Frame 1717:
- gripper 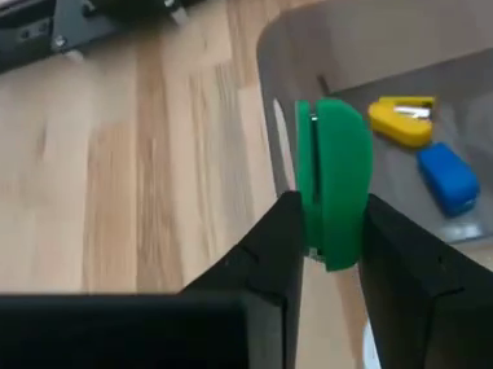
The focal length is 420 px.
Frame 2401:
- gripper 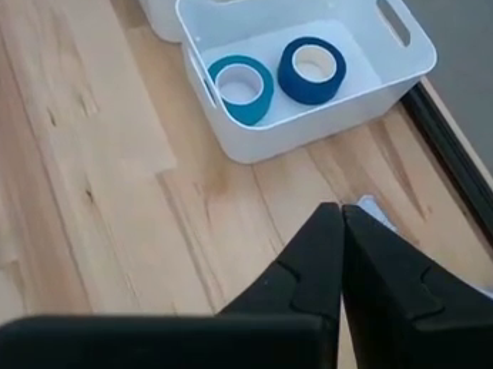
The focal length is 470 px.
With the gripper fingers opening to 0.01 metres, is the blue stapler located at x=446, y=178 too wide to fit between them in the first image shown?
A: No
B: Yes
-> B
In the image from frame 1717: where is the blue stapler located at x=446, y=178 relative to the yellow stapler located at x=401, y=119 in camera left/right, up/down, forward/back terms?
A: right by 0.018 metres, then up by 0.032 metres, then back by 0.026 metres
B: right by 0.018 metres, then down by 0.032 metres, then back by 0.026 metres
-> B
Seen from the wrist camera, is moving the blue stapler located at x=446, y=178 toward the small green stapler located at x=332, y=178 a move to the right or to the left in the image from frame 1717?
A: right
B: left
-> B
